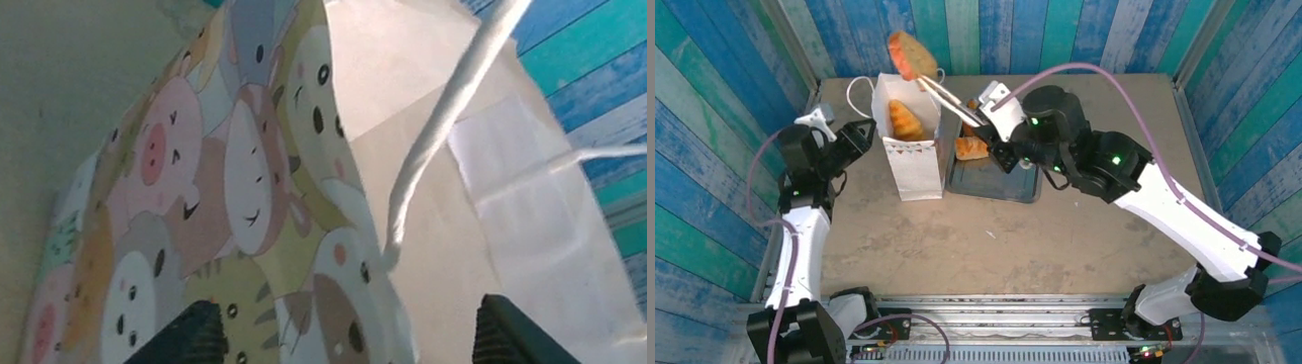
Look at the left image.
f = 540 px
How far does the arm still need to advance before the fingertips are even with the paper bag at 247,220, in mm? 64 mm
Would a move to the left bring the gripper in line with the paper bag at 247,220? Yes
